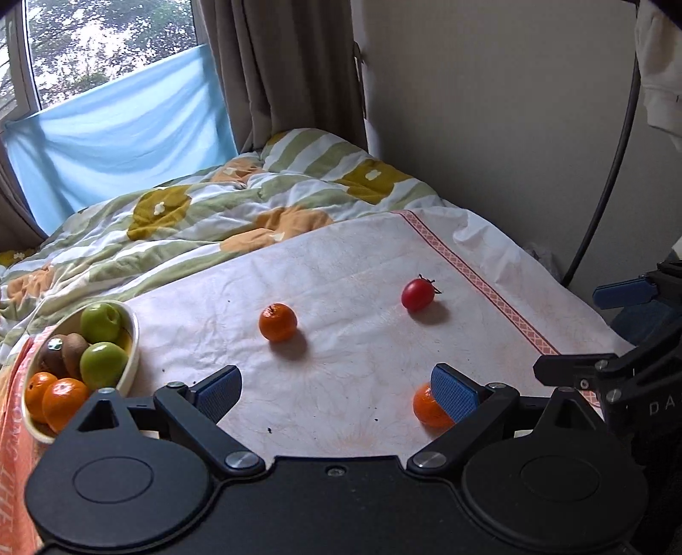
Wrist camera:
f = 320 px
For the spot at 378,423 and the spot at 332,212, which is farther from the camera? Answer in a sentence.
The spot at 332,212 is further away.

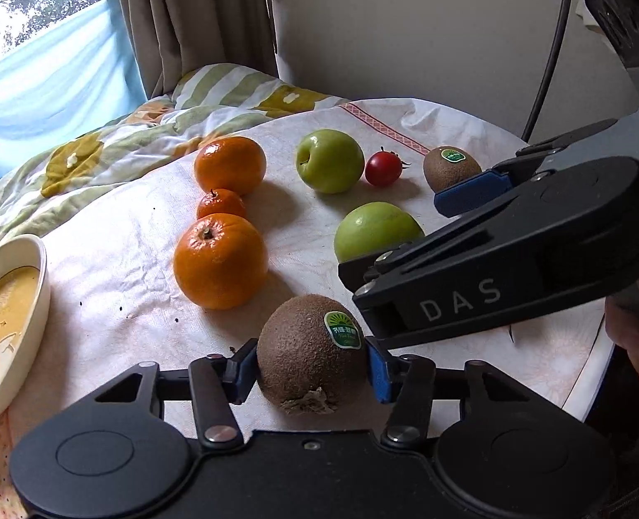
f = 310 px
For the spot at 453,463 and the spot at 425,271, which is farther from the camera? Answer in a sentence.
The spot at 425,271 is further away.

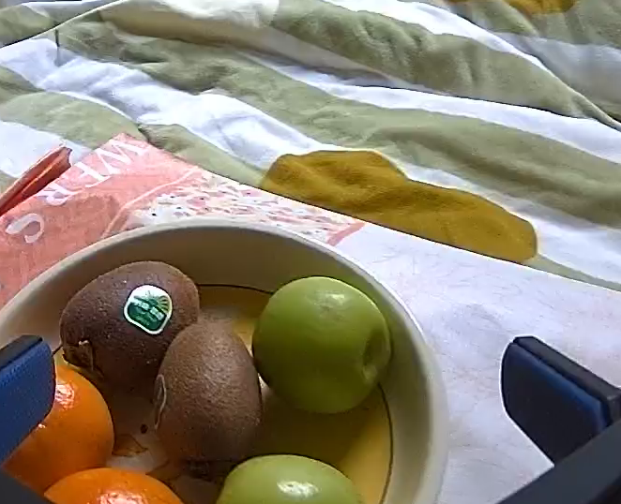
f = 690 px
For the spot at 113,175 and the spot at 483,348, which is farther from the camera? Answer in a sentence.
The spot at 113,175 is further away.

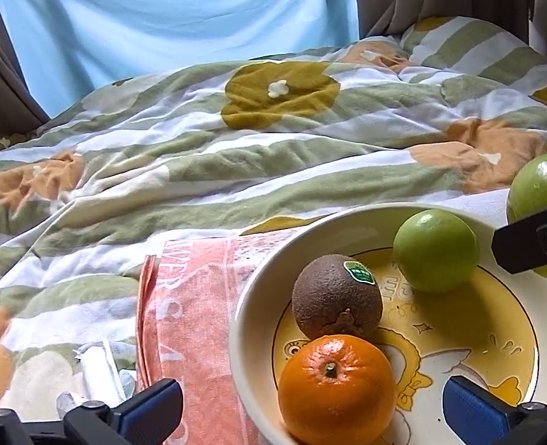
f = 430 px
For the spot at 82,150 and the spot at 36,355, which is farther from the camera? Answer in a sentence.
The spot at 82,150 is further away.

